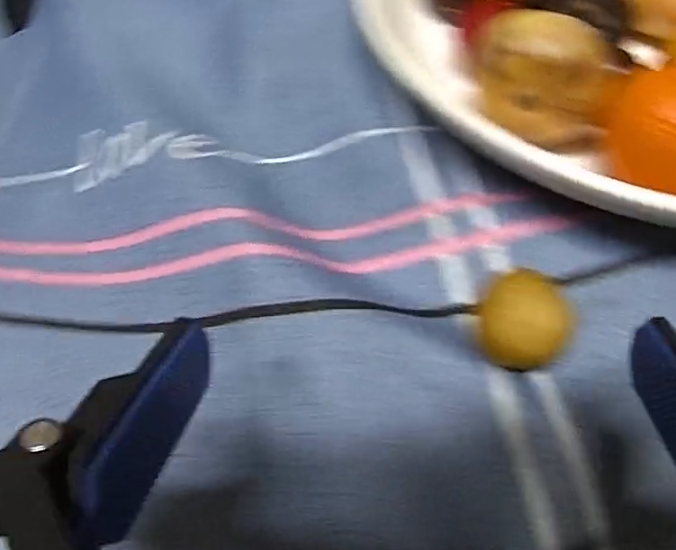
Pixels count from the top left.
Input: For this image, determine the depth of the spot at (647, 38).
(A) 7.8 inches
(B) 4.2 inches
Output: (A) 7.8 inches
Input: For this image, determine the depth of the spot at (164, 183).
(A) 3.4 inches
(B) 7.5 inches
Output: (B) 7.5 inches
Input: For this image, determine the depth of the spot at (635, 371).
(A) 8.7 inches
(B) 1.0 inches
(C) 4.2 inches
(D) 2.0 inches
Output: (C) 4.2 inches
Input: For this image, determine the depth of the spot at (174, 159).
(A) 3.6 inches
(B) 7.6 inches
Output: (B) 7.6 inches
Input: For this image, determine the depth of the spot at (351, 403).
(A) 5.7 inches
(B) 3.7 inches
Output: (A) 5.7 inches
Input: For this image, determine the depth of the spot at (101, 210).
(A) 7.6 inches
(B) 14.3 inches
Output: (A) 7.6 inches
